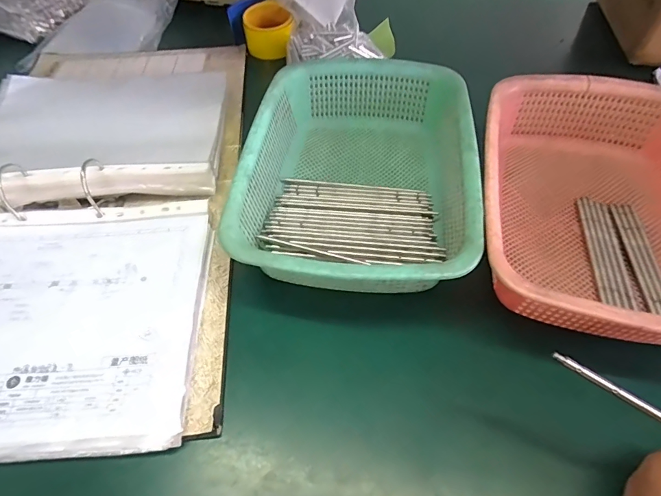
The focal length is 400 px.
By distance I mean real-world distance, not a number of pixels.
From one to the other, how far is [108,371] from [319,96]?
0.373 m

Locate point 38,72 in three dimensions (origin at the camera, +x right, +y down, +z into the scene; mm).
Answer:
(-453, -273, 619)

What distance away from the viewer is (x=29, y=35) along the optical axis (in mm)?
670

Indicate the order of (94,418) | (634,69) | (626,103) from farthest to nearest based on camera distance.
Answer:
(634,69)
(626,103)
(94,418)

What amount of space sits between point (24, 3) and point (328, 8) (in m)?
0.510

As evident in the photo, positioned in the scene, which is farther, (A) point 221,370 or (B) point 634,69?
(B) point 634,69

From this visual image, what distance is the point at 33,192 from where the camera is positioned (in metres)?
0.430

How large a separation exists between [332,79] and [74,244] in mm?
335

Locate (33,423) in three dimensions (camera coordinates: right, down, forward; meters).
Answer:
(-0.220, 0.130, 0.296)

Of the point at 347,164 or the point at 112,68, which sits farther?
the point at 112,68

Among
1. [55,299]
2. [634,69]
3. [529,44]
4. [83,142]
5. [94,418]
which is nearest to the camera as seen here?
[94,418]

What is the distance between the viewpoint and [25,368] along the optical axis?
0.321 m

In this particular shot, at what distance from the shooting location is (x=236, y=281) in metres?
0.383

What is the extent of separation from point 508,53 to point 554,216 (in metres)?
0.737

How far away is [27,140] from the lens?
513mm

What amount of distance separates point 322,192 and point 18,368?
0.315m

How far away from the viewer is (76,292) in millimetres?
365

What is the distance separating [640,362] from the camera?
31.9 cm

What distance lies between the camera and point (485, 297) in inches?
13.79

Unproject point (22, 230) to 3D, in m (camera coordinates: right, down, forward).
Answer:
(-0.313, -0.018, 0.406)

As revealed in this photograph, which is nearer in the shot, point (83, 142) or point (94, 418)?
point (94, 418)

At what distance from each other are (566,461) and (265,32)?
65.8 centimetres

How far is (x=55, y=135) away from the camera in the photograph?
530 mm
